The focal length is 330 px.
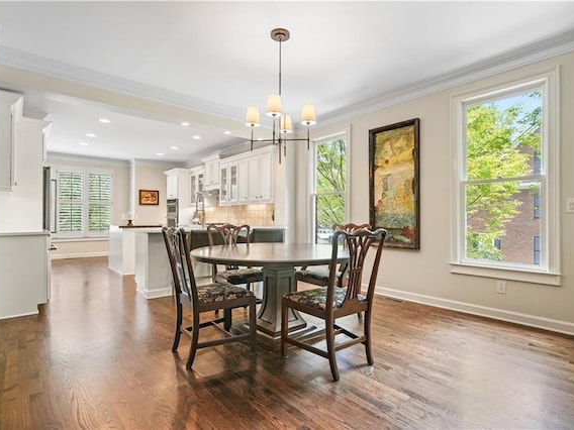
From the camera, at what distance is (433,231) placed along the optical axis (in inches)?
153

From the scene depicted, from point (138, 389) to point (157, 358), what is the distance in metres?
0.44

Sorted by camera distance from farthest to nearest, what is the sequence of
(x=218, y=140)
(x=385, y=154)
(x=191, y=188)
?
(x=191, y=188) → (x=218, y=140) → (x=385, y=154)

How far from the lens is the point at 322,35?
9.64 ft

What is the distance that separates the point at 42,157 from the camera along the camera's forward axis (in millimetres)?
4952

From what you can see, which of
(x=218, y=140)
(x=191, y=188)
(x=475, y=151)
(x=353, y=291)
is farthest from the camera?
(x=191, y=188)

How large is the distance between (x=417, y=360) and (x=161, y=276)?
330 cm

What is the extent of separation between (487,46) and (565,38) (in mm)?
601

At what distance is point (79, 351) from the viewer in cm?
259

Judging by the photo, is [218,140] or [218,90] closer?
[218,90]

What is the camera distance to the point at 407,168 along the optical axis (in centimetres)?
412

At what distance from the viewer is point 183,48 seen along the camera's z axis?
126 inches

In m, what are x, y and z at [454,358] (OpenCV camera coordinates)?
(1.23, 1.05, 2.41)

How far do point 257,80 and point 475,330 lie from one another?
3454mm

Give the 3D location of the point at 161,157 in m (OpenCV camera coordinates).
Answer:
(-3.26, -1.49, 8.78)

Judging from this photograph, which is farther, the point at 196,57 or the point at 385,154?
the point at 385,154

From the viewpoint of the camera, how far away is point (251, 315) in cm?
243

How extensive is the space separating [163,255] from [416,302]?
3273mm

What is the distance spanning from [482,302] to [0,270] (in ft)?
16.3

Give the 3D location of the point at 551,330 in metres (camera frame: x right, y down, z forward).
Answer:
(2.40, 1.05, 2.97)

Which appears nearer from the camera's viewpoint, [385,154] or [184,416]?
[184,416]

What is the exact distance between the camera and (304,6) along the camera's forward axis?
2547mm

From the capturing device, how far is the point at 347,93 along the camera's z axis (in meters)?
4.28
